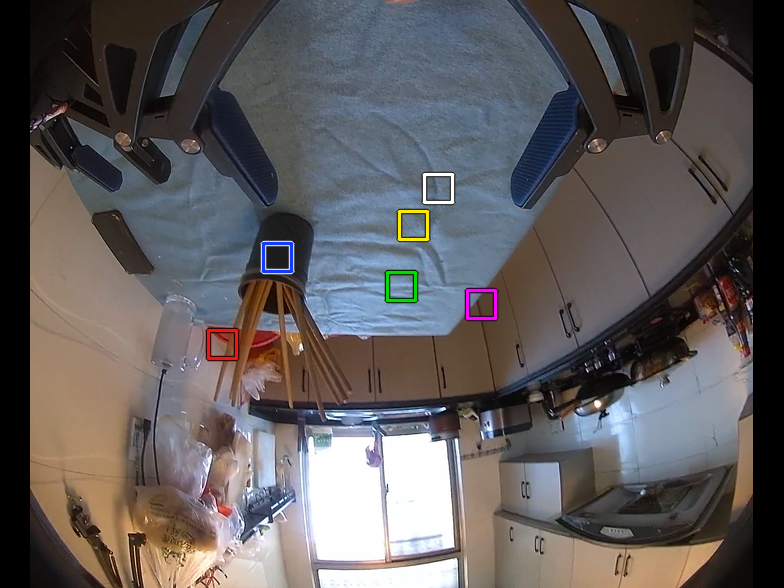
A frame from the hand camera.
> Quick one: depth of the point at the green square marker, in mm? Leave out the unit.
478
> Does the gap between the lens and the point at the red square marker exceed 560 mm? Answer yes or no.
Yes.
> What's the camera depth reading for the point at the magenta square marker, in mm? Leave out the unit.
1807
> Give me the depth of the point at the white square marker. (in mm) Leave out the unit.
300
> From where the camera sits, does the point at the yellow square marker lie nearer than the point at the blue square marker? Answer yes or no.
No.
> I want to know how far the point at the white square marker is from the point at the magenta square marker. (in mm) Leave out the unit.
1618
